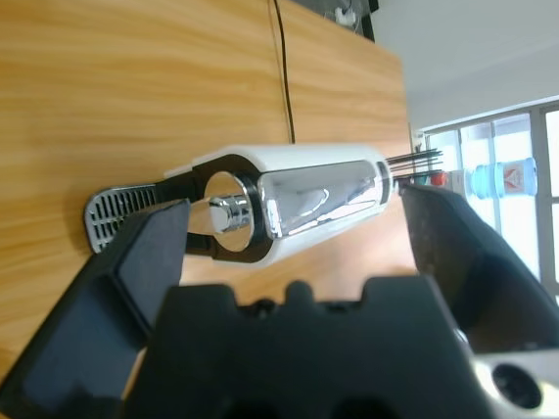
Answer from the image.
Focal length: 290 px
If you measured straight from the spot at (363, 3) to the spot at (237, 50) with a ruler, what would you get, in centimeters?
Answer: Roughly 251.0 centimeters.
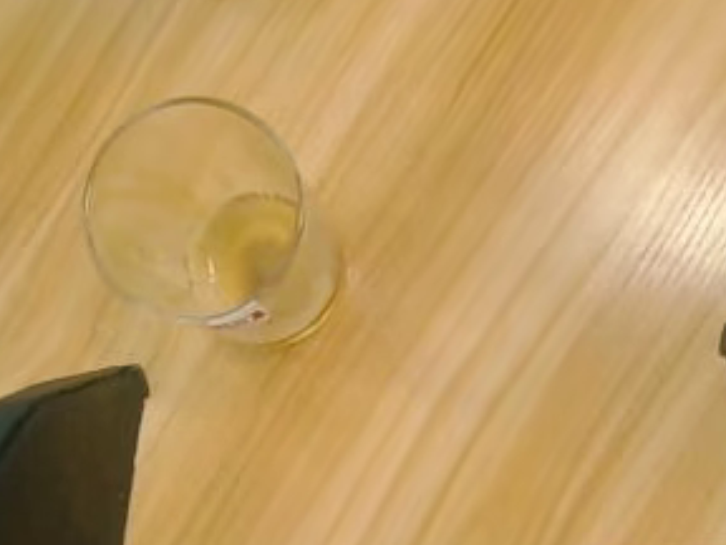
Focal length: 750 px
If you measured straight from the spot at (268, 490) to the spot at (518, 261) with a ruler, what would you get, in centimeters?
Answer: Roughly 14.2 centimeters.
